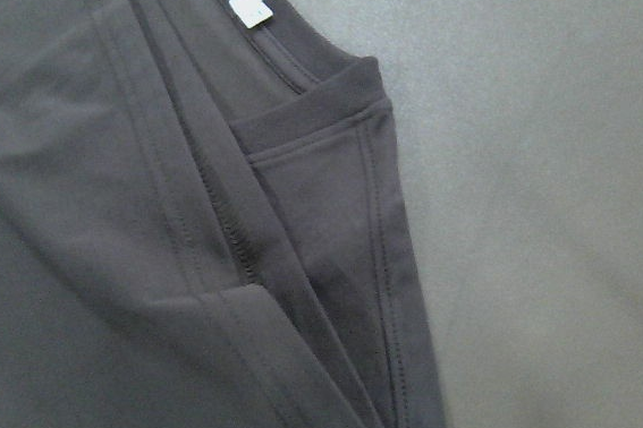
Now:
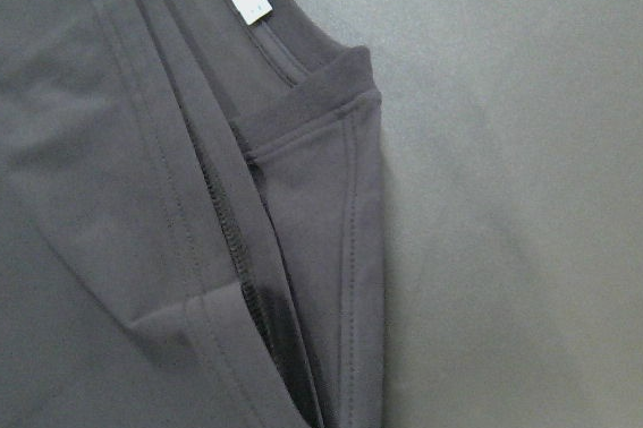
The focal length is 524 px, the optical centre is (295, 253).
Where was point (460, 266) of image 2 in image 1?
[483, 280]
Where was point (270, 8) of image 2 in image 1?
[270, 14]
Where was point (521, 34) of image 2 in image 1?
[543, 29]
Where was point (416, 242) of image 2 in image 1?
[432, 253]
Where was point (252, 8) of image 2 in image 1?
[251, 12]
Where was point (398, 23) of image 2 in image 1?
[409, 23]
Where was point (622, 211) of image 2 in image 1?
out of view
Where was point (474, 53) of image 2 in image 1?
[492, 50]
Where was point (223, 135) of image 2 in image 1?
[222, 141]
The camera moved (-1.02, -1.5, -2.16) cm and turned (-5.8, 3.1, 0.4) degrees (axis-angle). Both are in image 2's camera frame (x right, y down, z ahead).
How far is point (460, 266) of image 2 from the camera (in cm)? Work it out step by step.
Match in image 1: (483, 280)
Lens distortion: small
Corrected for the turn = (483, 280) rotated by (5.8, -3.1, -0.4) degrees = (452, 226)
Shift in y = 226 - 266 = -40 px
Pixels from centre = 226 - 253 = -27 px
Depth = (focal length * move down - pixels from centre * move ahead) / shift = (524 * (-1.5) - (-27) * (-2.16)) / (-40) = (-786 - 58.32) / (-40) = -844.32 / (-40) = 21.1 cm
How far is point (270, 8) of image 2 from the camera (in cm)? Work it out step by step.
Match in image 1: (270, 14)
Lens distortion: small
Corrected for the turn = (270, 14) rotated by (5.8, -3.1, -0.4) degrees = (237, -54)
Shift in y = -54 - 8 = -62 px
Pixels from centre = -54 - 253 = -307 px
Depth = (focal length * move down - pixels from centre * move ahead) / shift = (524 * (-1.5) - (-307) * (-2.16)) / (-62) = (-786 - 663.12) / (-62) = -1449.12 / (-62) = 23.4 cm
